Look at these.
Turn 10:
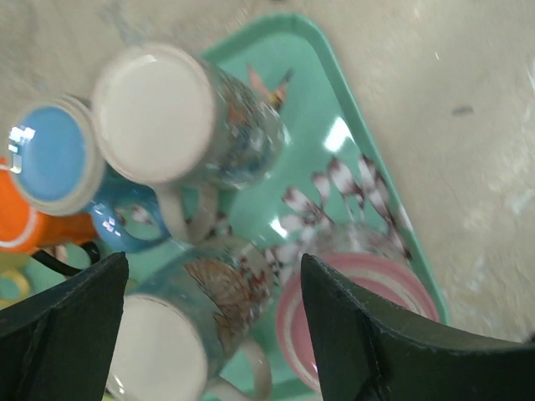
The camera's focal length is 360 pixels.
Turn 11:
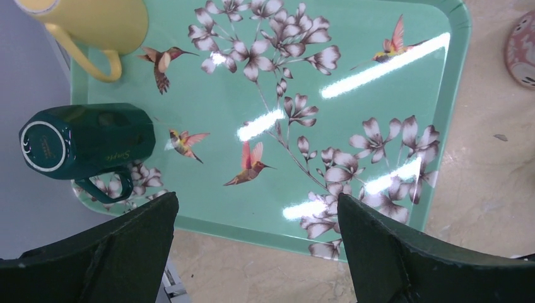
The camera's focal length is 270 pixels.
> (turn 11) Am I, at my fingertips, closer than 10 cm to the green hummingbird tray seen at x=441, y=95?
No.
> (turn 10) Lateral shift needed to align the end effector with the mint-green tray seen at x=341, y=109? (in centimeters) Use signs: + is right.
9.6
